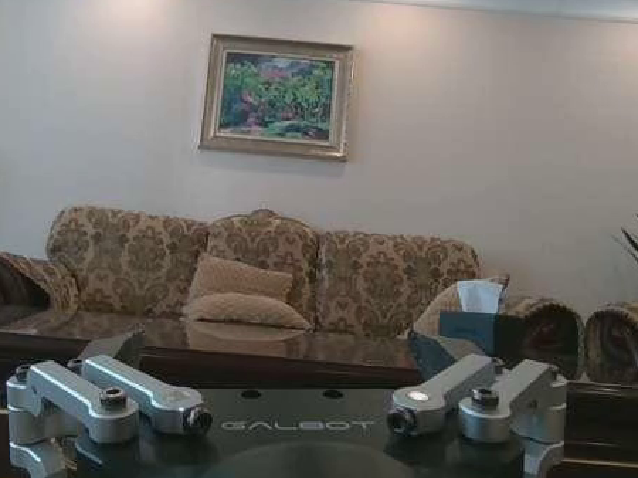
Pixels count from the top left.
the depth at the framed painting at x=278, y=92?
Its depth is about 305 centimeters.

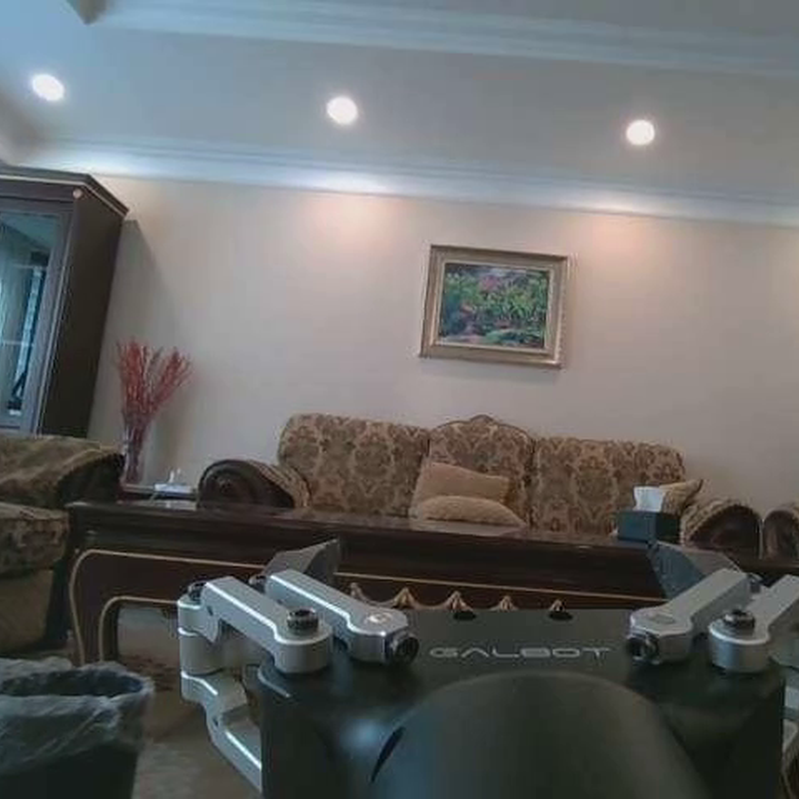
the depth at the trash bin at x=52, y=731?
Its depth is about 84 centimeters.

